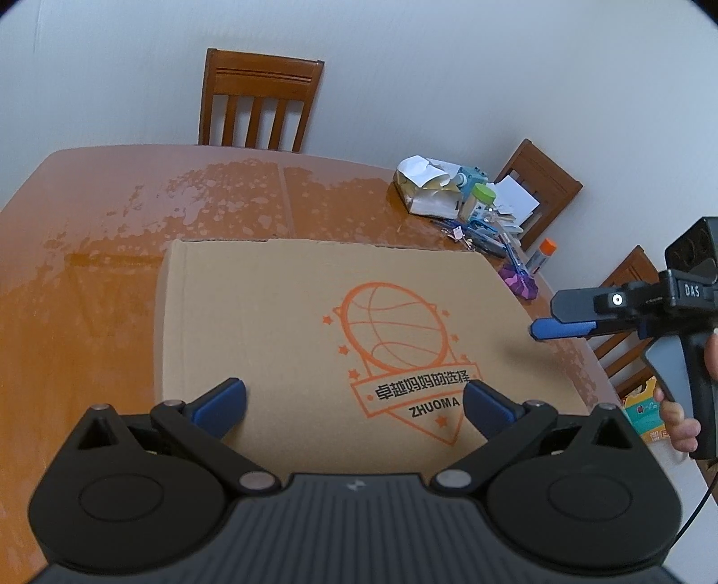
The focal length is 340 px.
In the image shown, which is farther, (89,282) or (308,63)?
(308,63)

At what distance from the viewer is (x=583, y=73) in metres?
0.873

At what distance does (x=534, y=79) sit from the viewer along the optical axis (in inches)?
39.61

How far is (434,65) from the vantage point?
95.3cm

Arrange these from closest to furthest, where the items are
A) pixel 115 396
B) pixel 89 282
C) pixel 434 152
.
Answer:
pixel 115 396
pixel 89 282
pixel 434 152

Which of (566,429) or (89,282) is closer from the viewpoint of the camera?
(566,429)

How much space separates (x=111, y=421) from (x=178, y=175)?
464mm

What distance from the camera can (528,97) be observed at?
1077 mm

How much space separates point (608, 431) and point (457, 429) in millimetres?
103

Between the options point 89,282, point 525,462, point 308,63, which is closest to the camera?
point 525,462

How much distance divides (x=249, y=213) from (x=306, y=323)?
0.288 metres

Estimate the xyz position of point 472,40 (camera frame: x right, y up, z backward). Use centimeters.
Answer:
(42.7, 94.5, -87.9)

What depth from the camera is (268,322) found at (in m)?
0.176

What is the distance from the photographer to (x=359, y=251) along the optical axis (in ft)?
0.830

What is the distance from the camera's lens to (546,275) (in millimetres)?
1161

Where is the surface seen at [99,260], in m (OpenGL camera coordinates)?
(-0.279, 0.044, -0.283)

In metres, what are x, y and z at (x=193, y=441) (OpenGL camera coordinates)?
(-0.041, -0.035, -0.071)

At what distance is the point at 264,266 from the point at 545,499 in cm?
19.5

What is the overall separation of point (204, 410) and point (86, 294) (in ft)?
0.881

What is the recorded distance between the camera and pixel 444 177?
0.527 metres

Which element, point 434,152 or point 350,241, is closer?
point 350,241

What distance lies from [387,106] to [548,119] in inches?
27.82

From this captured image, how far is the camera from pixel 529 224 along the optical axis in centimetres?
116.2
